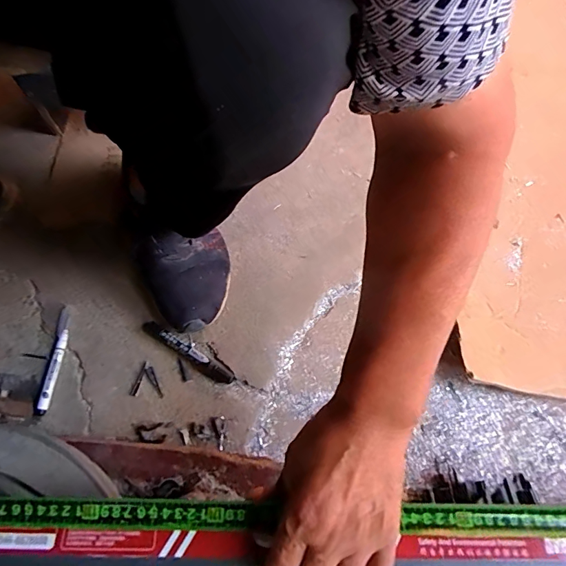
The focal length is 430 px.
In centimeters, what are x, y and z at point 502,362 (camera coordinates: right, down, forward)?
(26.6, 9.6, 51.8)

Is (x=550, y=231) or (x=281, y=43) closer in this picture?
(x=281, y=43)

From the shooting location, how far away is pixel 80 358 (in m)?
0.537

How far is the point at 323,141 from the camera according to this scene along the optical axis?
0.685 m

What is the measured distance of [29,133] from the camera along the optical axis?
0.685 m

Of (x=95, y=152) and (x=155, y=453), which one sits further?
(x=95, y=152)

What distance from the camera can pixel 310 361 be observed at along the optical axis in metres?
0.540

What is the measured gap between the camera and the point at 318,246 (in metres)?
0.609

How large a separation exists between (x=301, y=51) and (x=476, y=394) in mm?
473

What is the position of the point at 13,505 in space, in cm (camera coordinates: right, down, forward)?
(-21.5, 17.7, 34.0)

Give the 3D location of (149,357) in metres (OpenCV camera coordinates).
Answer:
(-0.169, 0.094, 0.538)

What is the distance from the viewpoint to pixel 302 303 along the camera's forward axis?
1.870 feet

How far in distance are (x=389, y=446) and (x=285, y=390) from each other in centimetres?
21.6

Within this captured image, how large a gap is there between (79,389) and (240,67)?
1.539ft

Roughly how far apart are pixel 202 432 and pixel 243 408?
5.4 centimetres

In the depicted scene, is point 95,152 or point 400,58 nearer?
point 400,58

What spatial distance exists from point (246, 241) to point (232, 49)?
443 mm

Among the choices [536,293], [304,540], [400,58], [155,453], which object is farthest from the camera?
[536,293]

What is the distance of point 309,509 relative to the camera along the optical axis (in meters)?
0.301

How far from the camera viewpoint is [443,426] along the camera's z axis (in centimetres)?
50.5

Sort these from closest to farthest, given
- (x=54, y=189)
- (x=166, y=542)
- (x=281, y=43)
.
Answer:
(x=281, y=43), (x=166, y=542), (x=54, y=189)

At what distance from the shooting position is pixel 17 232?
24.21 inches

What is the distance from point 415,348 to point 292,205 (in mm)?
379
